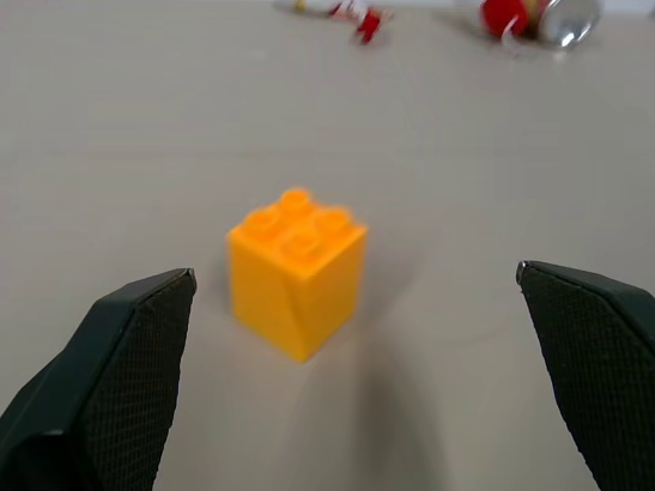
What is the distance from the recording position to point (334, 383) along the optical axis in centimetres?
15.0

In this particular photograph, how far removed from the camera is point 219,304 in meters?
0.173

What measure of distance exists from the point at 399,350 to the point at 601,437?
0.092 meters

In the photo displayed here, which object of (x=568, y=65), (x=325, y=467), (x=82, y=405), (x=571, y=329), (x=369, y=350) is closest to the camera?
(x=82, y=405)

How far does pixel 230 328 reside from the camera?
16.5cm

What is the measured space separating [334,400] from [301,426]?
0.046 ft

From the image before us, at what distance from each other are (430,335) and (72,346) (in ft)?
0.419

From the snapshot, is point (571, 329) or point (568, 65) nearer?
point (571, 329)

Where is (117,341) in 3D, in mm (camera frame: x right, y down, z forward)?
(-30, 14, 65)

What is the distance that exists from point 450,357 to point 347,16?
1.558 feet

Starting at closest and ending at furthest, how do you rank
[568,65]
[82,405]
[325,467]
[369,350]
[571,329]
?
[82,405] < [571,329] < [325,467] < [369,350] < [568,65]

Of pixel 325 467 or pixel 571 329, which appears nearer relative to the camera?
pixel 571 329

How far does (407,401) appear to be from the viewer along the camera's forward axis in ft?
0.476

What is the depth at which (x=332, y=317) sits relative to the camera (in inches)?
6.34

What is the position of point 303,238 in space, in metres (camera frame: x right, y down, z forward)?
(-0.007, -0.002, 0.149)

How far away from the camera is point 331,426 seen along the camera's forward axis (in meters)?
0.137

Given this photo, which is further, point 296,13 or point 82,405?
point 296,13

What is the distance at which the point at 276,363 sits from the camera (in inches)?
6.09

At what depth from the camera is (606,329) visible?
0.072m

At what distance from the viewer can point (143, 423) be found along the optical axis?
69 mm

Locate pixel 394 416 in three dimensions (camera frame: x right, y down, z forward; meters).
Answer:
(0.020, 0.051, 0.140)

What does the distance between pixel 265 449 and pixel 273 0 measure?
0.551 meters

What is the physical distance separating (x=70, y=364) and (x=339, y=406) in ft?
0.314
